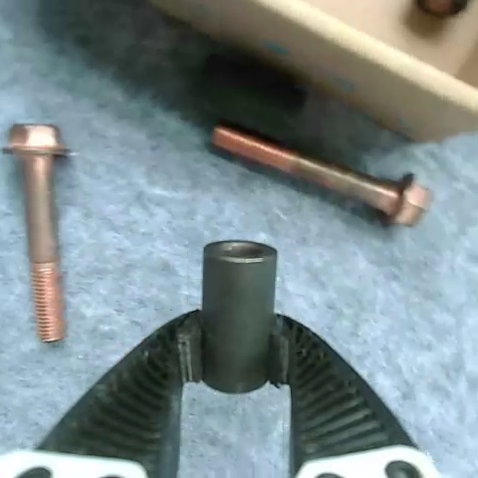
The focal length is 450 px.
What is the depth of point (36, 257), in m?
0.153
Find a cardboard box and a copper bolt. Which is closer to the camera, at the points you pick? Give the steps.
Cardboard box: at (434, 79), depth ≈ 10.3 cm
Copper bolt: at (36, 143), depth ≈ 14.1 cm
Compare the depths: 10.3 < 14.1
Answer: cardboard box
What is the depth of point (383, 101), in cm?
12.5
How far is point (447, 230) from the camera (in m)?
0.158
